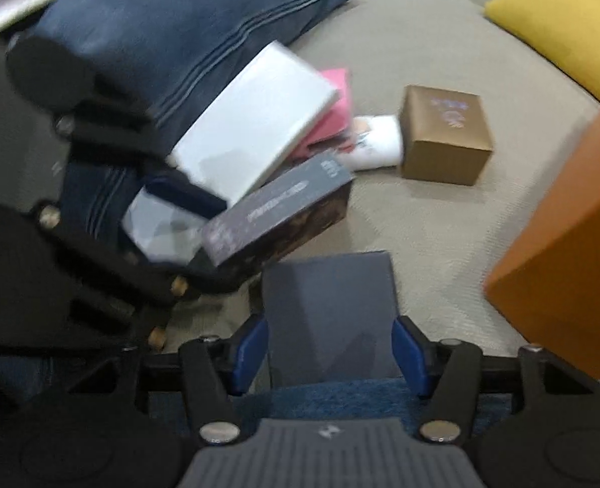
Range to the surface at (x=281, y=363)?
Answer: 0.191 meters
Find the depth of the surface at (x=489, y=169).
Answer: 0.274 meters
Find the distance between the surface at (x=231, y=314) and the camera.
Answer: 0.220 meters
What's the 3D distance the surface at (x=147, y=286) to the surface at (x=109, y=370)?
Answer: 0.059 meters
